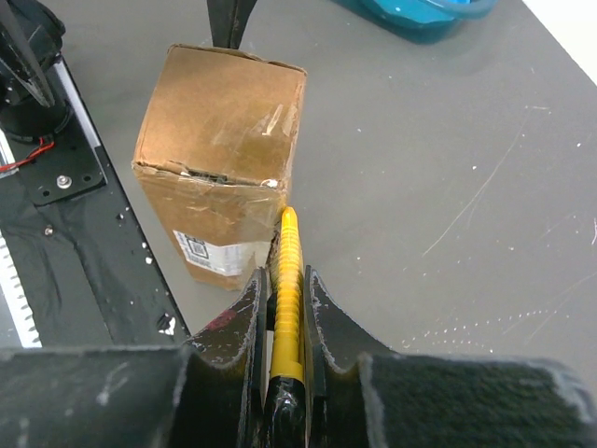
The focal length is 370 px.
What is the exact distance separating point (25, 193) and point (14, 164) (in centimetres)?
3.2

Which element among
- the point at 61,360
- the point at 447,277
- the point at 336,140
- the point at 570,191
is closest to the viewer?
the point at 61,360

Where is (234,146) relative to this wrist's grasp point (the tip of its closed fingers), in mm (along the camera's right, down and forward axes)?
(-25, -56, 15)

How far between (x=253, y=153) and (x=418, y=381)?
0.468ft

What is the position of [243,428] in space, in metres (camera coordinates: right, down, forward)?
(-0.010, 0.036, 0.064)

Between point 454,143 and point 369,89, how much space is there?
13.6 centimetres

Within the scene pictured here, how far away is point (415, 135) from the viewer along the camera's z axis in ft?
1.578

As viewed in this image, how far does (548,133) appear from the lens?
0.525m

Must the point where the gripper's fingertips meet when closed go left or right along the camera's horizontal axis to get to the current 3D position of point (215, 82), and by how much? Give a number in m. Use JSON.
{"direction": "left", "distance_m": 0.036}

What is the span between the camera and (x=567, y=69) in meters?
0.581

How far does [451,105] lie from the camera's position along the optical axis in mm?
511

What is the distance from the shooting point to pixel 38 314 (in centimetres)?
33.0

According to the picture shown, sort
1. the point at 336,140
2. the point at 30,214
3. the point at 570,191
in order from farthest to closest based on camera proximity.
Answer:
the point at 570,191 > the point at 336,140 > the point at 30,214

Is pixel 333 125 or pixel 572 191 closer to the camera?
pixel 333 125

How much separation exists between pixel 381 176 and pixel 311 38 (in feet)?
0.741

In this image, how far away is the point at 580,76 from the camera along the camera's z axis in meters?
0.581

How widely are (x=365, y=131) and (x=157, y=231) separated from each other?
0.280 meters

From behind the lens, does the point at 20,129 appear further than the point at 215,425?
Yes

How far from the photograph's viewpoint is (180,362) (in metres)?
0.035

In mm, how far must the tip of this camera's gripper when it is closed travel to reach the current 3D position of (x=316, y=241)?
259

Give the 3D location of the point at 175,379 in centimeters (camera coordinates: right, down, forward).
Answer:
(-1.1, 1.4, 3.3)

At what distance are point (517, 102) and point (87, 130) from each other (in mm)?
581

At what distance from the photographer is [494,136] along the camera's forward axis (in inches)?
19.88

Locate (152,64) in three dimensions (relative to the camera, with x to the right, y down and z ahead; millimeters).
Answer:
(-181, -201, 449)

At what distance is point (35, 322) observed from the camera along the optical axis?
328mm

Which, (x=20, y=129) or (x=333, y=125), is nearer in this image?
(x=20, y=129)

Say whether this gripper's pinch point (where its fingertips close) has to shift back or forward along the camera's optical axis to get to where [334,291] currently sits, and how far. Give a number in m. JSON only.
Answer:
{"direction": "forward", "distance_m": 0.242}
